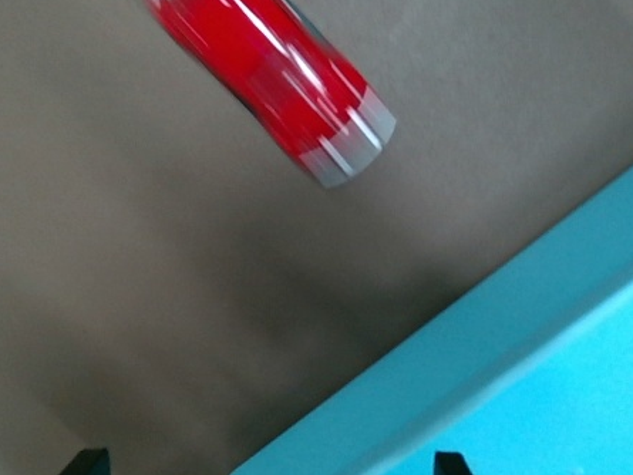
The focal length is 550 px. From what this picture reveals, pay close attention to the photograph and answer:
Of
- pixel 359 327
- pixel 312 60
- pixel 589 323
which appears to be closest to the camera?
pixel 589 323

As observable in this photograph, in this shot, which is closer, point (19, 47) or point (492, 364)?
point (492, 364)

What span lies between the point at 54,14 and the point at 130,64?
40mm

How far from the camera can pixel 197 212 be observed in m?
0.267

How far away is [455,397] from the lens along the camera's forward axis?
0.179 metres

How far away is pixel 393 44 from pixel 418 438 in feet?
0.544

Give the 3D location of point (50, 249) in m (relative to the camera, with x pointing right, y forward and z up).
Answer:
(-0.134, 0.276, -0.006)

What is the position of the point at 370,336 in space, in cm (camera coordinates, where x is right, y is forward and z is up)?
(2.7, 27.4, -5.0)

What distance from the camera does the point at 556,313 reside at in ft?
0.589

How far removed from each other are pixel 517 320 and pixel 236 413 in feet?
0.521

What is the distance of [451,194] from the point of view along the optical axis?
0.844 feet

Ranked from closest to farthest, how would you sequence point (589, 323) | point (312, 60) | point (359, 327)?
point (589, 323)
point (312, 60)
point (359, 327)

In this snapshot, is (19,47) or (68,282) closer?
(19,47)

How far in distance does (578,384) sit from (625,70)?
14.8 centimetres

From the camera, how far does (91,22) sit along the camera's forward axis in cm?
25.3

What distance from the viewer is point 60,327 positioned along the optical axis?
28.5cm

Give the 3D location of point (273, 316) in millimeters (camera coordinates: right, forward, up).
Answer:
(-21, 275, -40)

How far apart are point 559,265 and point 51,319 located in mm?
245

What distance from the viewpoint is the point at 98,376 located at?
0.947 feet

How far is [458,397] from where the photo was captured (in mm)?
178

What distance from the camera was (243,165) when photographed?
0.857ft

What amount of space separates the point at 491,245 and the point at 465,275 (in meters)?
0.018

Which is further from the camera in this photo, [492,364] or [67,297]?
[67,297]
